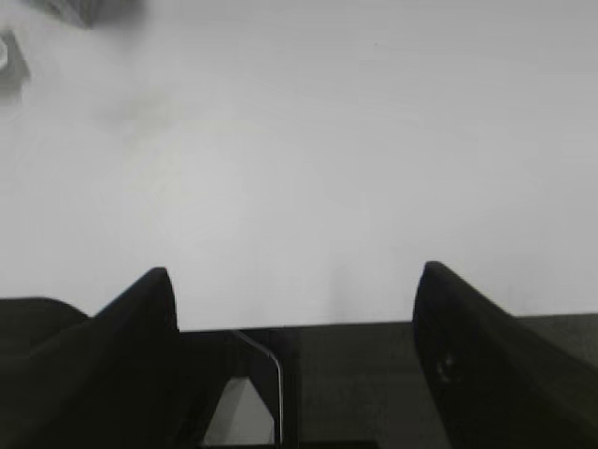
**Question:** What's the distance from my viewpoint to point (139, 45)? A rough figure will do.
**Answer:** Maybe 29 centimeters.

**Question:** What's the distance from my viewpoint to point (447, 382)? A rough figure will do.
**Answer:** Maybe 10 centimeters.

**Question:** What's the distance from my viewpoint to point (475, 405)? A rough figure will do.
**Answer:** Maybe 9 centimeters.

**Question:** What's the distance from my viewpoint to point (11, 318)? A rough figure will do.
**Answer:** Maybe 28 centimeters.

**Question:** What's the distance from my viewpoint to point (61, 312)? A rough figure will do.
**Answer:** Maybe 28 centimeters.

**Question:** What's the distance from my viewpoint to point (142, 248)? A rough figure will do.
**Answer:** Maybe 28 centimeters.

